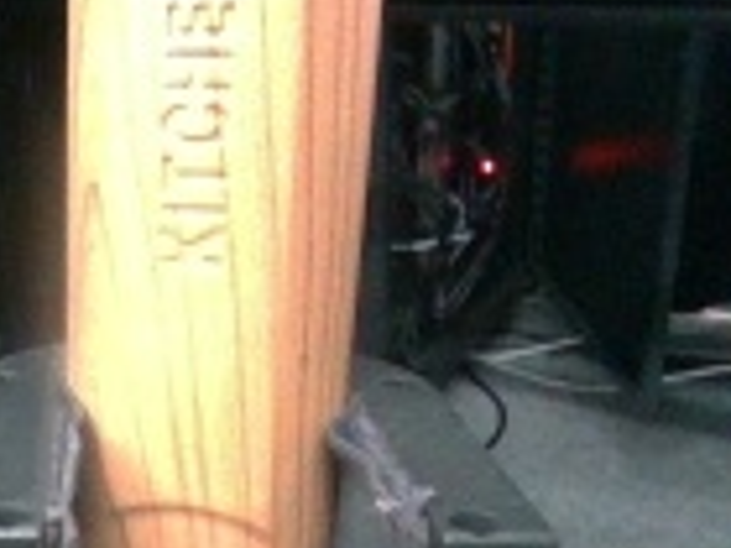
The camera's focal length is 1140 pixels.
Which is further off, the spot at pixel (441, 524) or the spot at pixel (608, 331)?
the spot at pixel (608, 331)
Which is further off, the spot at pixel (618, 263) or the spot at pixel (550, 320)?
the spot at pixel (550, 320)
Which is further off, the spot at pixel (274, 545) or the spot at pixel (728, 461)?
the spot at pixel (728, 461)
